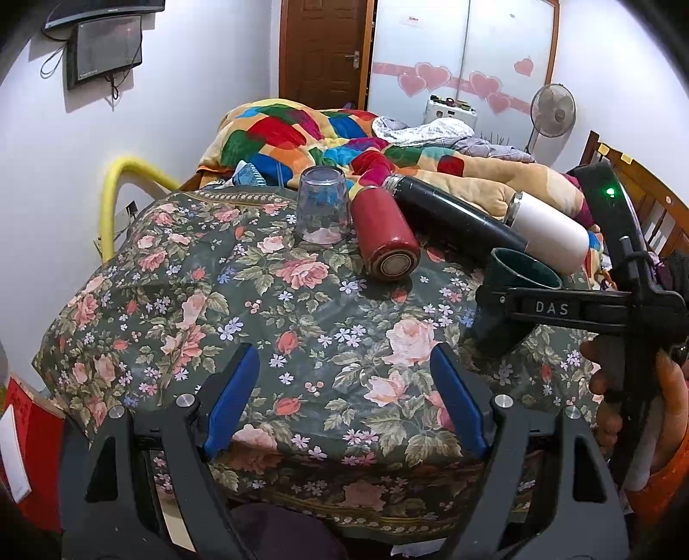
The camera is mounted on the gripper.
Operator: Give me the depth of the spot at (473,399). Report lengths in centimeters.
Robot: About 7.7 cm
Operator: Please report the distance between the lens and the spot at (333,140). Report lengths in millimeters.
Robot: About 852 mm
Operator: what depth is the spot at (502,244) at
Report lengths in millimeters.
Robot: About 268 mm
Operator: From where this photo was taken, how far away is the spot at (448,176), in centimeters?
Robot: About 67.9 cm
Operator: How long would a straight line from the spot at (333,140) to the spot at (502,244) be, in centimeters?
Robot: About 76.9 cm
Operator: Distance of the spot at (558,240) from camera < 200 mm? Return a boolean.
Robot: False
